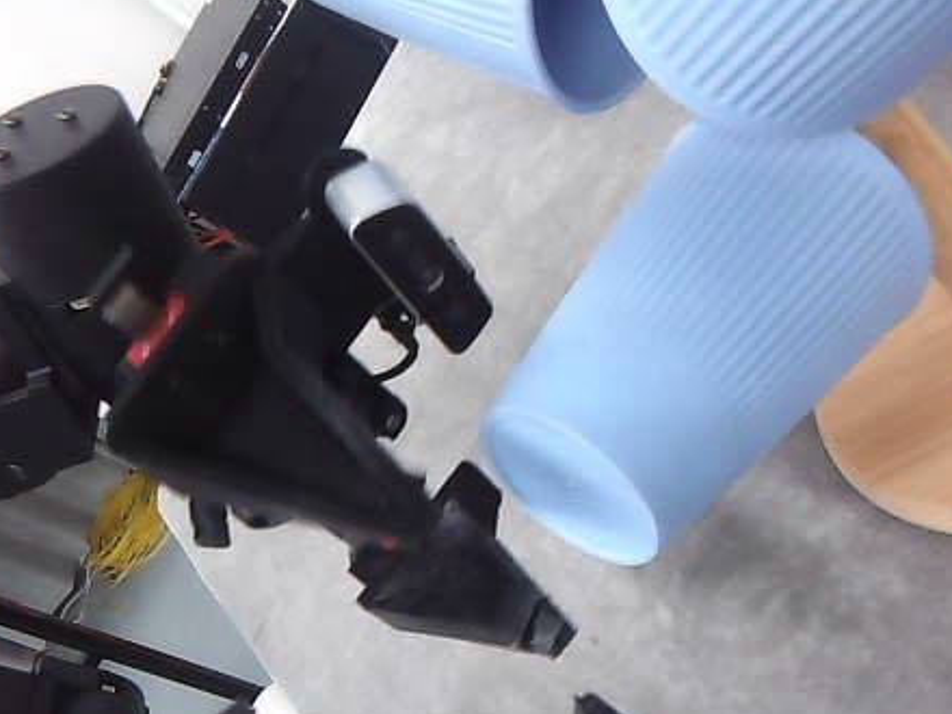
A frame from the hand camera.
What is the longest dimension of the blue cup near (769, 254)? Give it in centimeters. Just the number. 12.7
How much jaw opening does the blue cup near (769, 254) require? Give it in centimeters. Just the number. 6.9
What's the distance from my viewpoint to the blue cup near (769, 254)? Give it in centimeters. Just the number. 23.8
